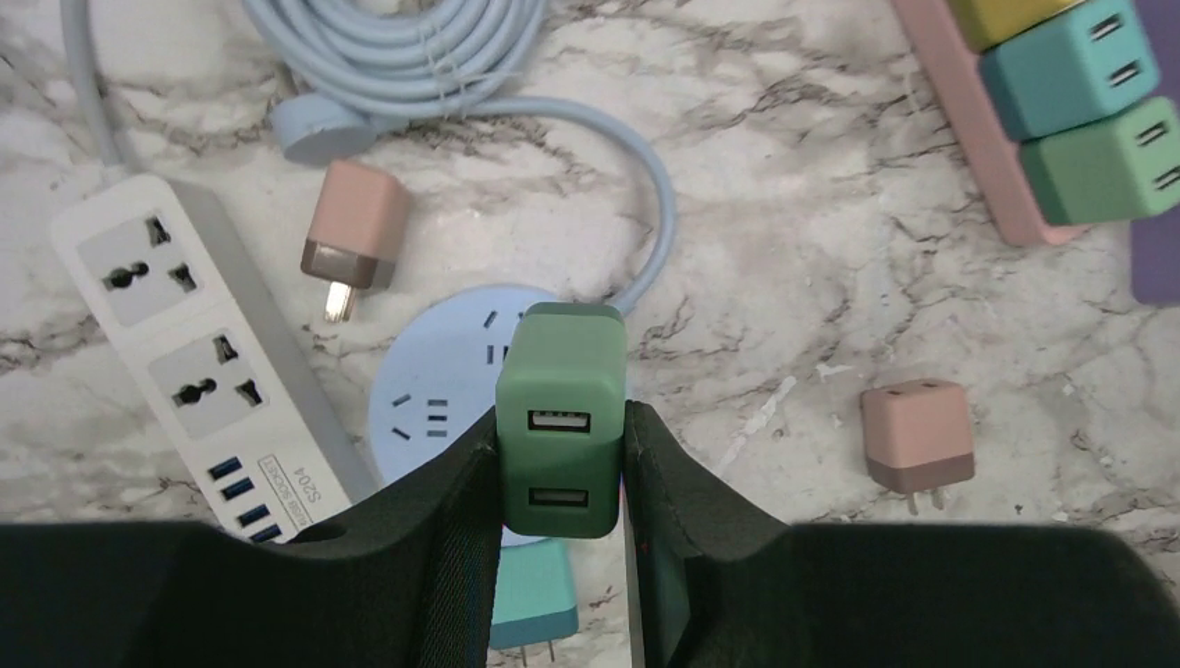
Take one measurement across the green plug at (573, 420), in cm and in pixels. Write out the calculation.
Actual size ≈ 2.5 cm
Edges: (497, 420), (622, 420)
Size in pixels = 622 − 497 = 125 px
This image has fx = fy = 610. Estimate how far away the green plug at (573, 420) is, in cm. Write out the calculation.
Depth = focal length × actual size ÷ size in pixels = 610 × 2.5 ÷ 125 = 12.2 cm
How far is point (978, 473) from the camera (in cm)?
30.5
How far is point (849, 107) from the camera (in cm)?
27.9
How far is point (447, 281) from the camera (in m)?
0.267
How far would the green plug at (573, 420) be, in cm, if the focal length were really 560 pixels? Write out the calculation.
Depth = focal length × actual size ÷ size in pixels = 560 × 2.5 ÷ 125 = 11.2 cm
